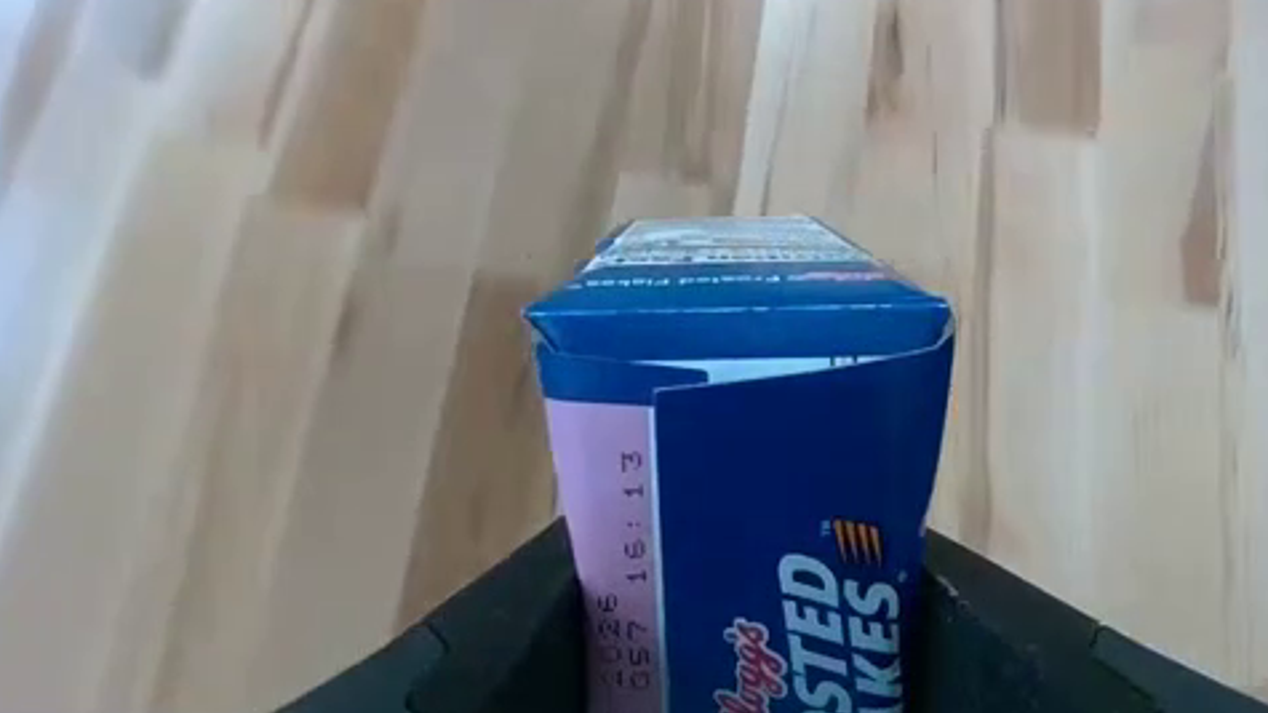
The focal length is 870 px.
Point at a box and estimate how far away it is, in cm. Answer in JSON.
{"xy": [746, 353], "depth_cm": 8.1}
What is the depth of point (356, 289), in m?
0.308
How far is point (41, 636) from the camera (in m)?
0.276
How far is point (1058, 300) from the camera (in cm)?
30.8
